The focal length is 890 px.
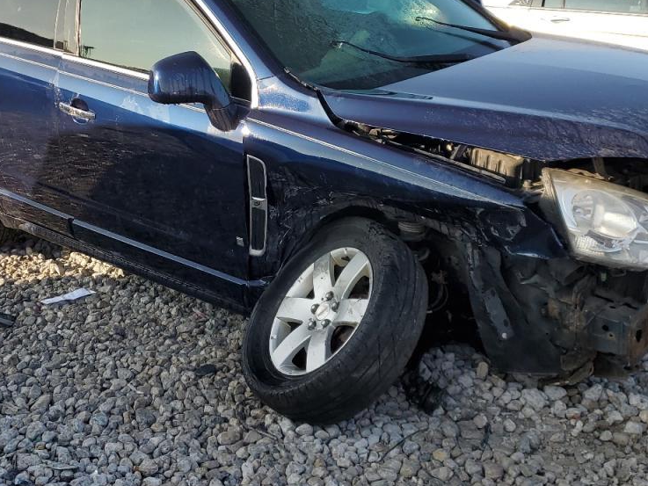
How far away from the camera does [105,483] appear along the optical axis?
3229 millimetres

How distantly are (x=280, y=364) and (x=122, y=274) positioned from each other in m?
1.90

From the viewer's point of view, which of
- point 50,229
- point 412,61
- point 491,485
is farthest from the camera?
point 50,229

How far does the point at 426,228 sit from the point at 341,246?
0.33m

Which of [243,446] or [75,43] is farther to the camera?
[75,43]

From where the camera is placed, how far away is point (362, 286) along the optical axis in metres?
3.37

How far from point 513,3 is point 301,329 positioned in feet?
18.5

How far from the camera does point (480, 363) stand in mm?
3764

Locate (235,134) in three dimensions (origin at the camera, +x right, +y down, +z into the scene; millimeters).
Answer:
(-356, -434, 3536)

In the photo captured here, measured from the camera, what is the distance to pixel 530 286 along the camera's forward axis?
303 centimetres

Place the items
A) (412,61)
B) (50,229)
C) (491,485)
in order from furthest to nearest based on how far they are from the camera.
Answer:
(50,229) > (412,61) > (491,485)

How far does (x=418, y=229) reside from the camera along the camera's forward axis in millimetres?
3262

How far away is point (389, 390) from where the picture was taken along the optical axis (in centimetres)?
365

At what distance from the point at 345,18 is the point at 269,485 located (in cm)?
200

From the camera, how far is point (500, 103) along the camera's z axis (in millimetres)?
3164

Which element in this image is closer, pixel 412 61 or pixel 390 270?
pixel 390 270

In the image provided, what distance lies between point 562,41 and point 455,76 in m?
1.04

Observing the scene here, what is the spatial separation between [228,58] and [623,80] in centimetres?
157

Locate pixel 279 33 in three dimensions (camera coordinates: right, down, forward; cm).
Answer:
(-19, -87, 365)

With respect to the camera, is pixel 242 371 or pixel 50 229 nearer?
pixel 242 371

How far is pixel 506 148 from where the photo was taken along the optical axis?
299cm

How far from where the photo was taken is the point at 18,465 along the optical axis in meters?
3.35

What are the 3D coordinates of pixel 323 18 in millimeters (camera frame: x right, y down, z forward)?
(-4, -977, 3820)
